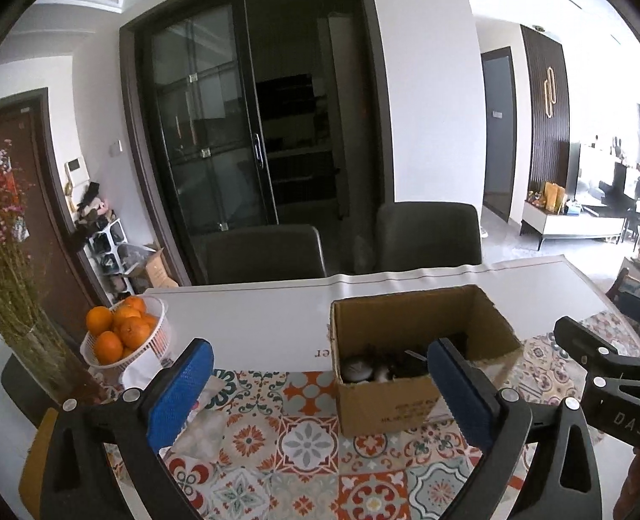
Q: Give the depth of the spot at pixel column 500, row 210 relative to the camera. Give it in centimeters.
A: 278cm.
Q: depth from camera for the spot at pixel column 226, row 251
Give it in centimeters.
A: 76cm.
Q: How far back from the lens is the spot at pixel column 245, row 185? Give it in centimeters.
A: 153cm.
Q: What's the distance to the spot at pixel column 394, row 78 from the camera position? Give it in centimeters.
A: 107cm.
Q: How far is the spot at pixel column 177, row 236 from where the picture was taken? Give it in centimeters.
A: 169cm.
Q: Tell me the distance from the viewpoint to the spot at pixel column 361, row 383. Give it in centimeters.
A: 24cm.
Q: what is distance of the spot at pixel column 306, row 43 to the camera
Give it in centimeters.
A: 229cm.
